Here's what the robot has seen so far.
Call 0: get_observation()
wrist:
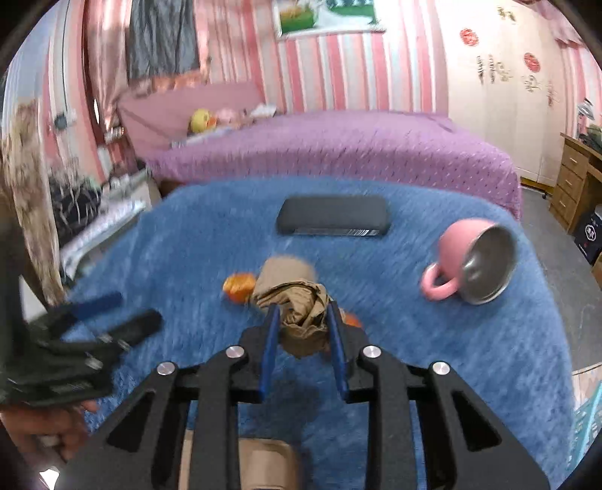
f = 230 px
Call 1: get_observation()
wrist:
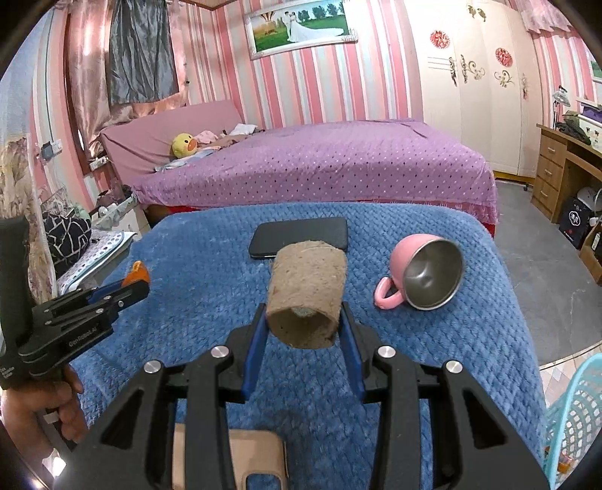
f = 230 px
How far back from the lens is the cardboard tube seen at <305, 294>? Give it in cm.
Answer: 10.8 centimeters
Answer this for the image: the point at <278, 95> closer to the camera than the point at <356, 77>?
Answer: No
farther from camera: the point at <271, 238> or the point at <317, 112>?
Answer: The point at <317, 112>
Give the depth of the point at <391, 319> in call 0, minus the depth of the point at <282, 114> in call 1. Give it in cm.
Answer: -239.0 centimeters
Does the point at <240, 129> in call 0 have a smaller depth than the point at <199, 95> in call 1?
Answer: Yes
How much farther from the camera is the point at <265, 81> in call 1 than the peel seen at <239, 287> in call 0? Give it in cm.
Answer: 212.2 centimeters
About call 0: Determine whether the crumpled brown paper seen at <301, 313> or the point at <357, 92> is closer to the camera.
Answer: The crumpled brown paper seen at <301, 313>
